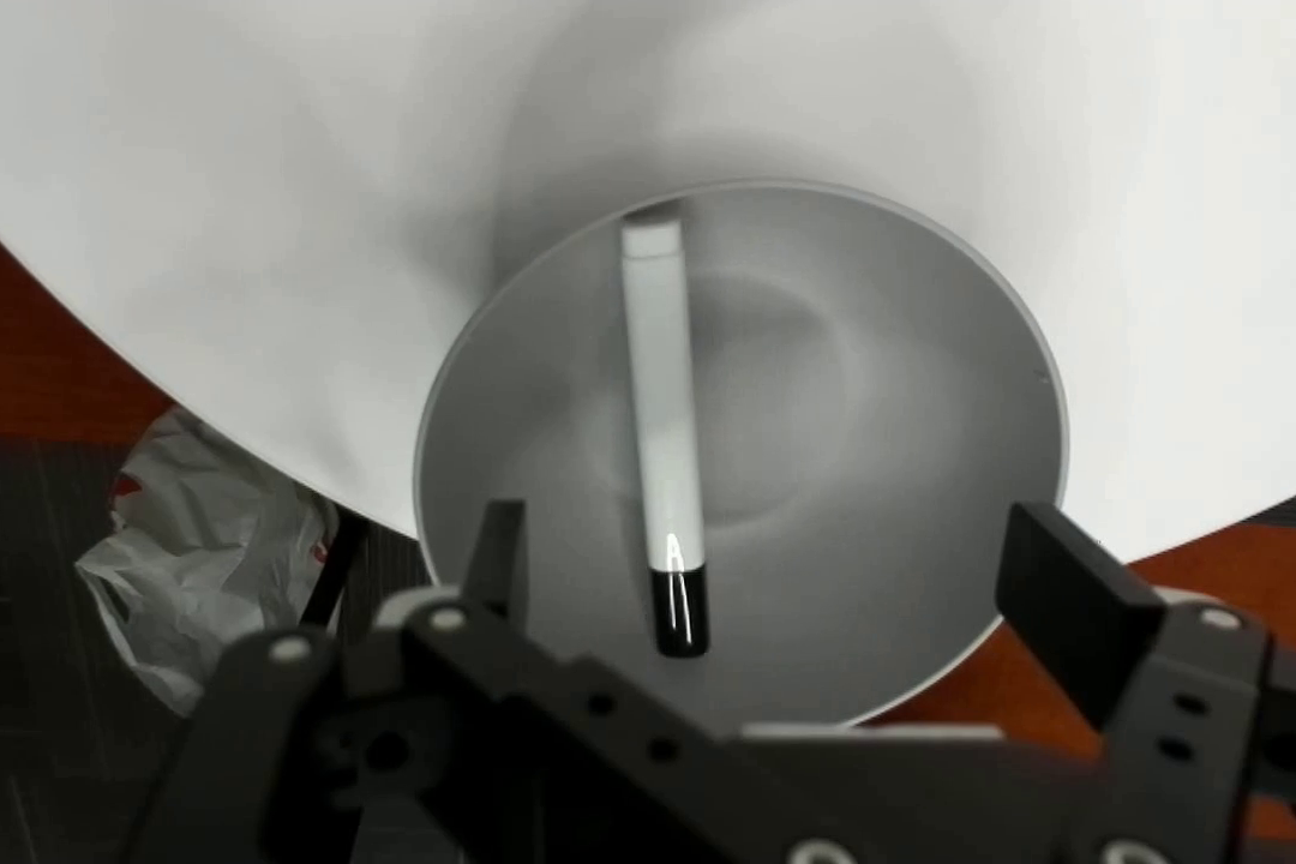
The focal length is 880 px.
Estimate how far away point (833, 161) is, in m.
0.26
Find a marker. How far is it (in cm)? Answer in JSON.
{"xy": [669, 408], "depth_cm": 25.5}
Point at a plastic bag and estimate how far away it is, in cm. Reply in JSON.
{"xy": [217, 551], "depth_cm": 92.0}
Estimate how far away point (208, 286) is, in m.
0.27
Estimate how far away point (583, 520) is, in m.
0.29
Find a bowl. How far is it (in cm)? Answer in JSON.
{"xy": [901, 385], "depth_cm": 27.3}
